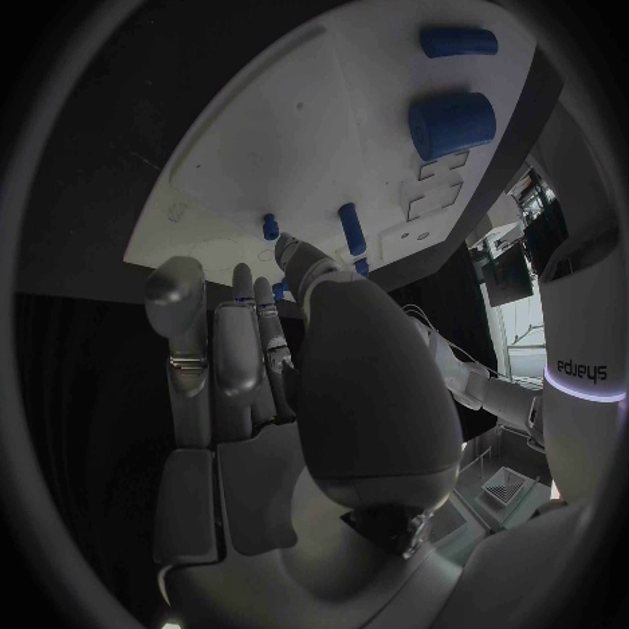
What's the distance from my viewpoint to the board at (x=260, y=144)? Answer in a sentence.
The board at (x=260, y=144) lies at roughly 80 millimeters from the camera.
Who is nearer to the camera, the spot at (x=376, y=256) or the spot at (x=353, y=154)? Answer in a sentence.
Between the spot at (x=376, y=256) and the spot at (x=353, y=154), the one closer to the camera is the spot at (x=353, y=154).
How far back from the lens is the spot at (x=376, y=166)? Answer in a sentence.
The range from the camera to the spot at (x=376, y=166) is 132 millimeters.
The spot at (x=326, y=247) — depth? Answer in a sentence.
The camera depth at the spot at (x=326, y=247) is 231 millimeters.
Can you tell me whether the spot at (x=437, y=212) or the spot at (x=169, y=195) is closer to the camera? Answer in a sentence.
Looking at the spot at (x=437, y=212) and the spot at (x=169, y=195), what sits nearer the lens is the spot at (x=169, y=195).
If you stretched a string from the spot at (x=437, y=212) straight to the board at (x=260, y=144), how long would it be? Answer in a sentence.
The Euclidean distance from the spot at (x=437, y=212) to the board at (x=260, y=144) measures 247 millimeters.
